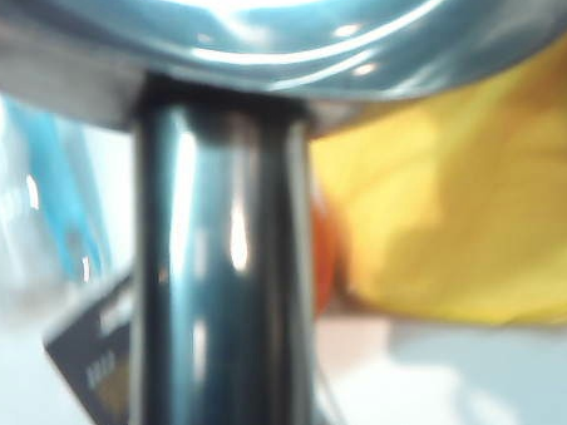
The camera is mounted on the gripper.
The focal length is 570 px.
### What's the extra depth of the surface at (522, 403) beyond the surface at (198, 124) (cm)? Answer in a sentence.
The surface at (522, 403) is more remote from the camera than the surface at (198, 124) by 17.5 centimeters.

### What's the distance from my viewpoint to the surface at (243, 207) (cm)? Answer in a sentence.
The z-distance from the camera to the surface at (243, 207) is 7.2 centimeters.

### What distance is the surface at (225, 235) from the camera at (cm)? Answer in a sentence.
Looking through the camera, the surface at (225, 235) is about 7.1 centimeters away.

